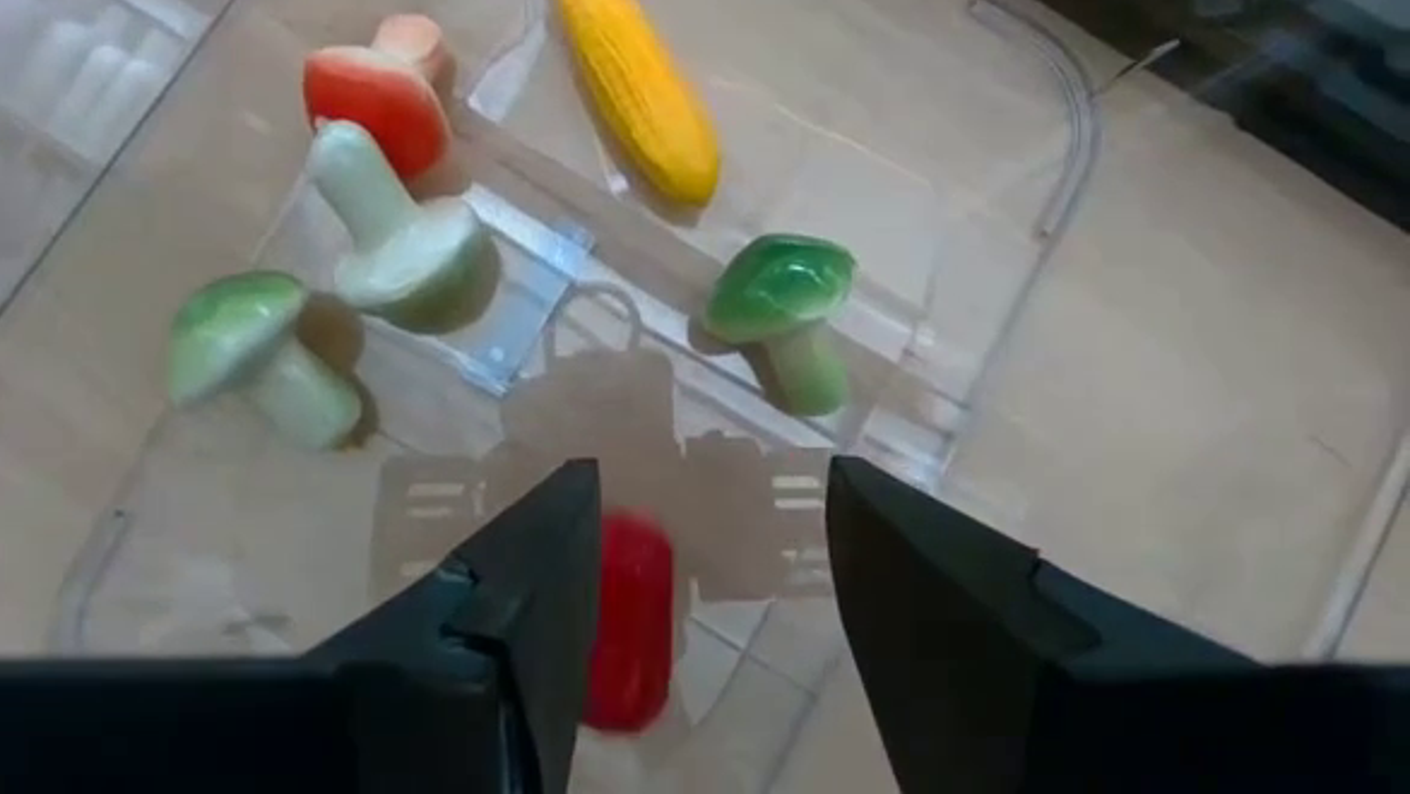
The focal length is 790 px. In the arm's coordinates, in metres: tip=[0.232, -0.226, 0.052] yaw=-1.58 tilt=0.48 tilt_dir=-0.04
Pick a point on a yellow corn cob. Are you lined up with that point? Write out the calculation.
Yellow corn cob: pixel (629, 66)
Where the gripper would land: (686, 479)
Gap right in the image ~ -0.013 m
Gap up in the image ~ 0.081 m
Image right, in the arm's axes = (cos(yaw), sin(yaw)) = (cos(-1.58), sin(-1.58)) = (-0.009, -1.000)
Image up, in the arm's axes = (-sin(yaw), cos(yaw)) = (1.000, -0.009)
Move = gap right * image right + gap up * image up = -0.013 * (-0.009, -1.000) + 0.081 * (1.000, -0.009) = (0.081, 0.012) m
Target = tip + move = (0.232, -0.226) + (0.081, 0.012) = (0.313, -0.214) m
Distance to move = sqrt(0.081**2 + 0.012**2) = 0.082 m
Lined up (within 0.02 m)? 0.082 >= 0.02, so no
